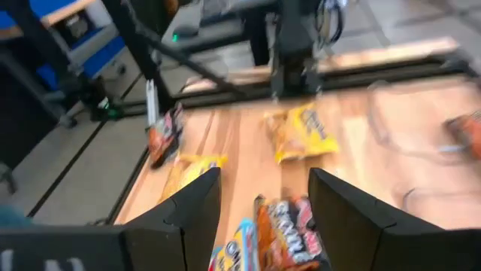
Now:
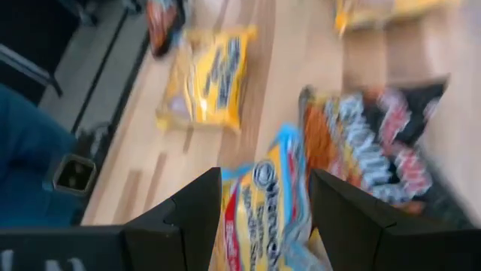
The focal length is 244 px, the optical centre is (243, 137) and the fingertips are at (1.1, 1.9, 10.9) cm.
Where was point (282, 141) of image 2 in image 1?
[242, 227]
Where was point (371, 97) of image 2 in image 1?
[293, 202]
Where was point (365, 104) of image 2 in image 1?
[289, 206]
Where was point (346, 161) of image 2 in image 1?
[280, 239]
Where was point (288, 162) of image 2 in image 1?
[246, 240]
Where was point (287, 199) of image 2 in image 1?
[246, 262]
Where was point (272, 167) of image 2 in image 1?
[237, 243]
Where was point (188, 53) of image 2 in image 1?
[179, 169]
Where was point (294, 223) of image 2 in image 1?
out of view
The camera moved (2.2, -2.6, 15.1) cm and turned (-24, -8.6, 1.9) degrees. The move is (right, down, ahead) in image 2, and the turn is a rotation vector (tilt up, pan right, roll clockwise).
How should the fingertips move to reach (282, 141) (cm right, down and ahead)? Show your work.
Match in image 1: (242, 227)
Lens distortion: small
Without the rotation = (242, 227) rotated by (24, 8.6, -1.9) degrees = (280, 121)
Parallax in y = 121 − 141 = -20 px
Pixels from centre = 121 − 137 = -16 px
Depth = (focal length × move down − pixels from centre × move ahead) / parallax = (244 × (-2.6) − (-16) × 15.1) / (-20) = (-634.4 − (-241.6)) / (-20) = -392.8 / (-20) = 19.6 cm
Right of the camera = (x − centre x) × depth / focal length = (282 − 243) × 19.6 / 244 = 3.1 cm
Down from the camera = (y − centre y) × depth / focal length = (141 − 137) × 19.6 / 244 = 0.3 cm
From the fingertips = (right, down, depth) − fingertips = (3.1, 0.3, 19.6) − (1.1, 1.9, 10.9) = (2.0, -1.6, 8.7) cm
Would closing now pinch that exact spot? no
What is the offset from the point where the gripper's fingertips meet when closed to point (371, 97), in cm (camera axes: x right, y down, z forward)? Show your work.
Match in image 1: (293, 202)
Lens distortion: small
Without the rotation = (293, 202) rotated by (24, 8.6, -1.9) degrees = (332, 96)
Parallax in x = 332 − 371 = -39 px
Pixels from centre = 332 − 243 = 89 px
Depth = (focal length × move right − pixels from centre × move ahead) / parallax = (244 × 2.2 − 89 × 15.1) / (-39) = (536.8 − 1343.9) / (-39) = -807.1 / (-39) = 20.7 cm
Right of the camera = (x − centre x) × depth / focal length = (371 − 243) × 20.7 / 244 = 10.9 cm
Down from the camera = (y − centre y) × depth / focal length = (97 − 137) × 20.7 / 244 = -3.4 cm
From the fingertips = (right, down, depth) − fingertips = (10.9, -3.4, 20.7) − (1.1, 1.9, 10.9) = (9.8, -5.3, 9.8) cm
Would closing now pinch that exact spot? no
